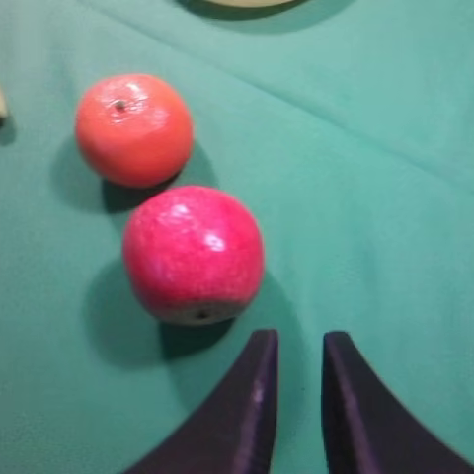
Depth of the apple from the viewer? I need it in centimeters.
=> 24.5
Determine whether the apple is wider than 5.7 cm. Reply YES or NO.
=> YES
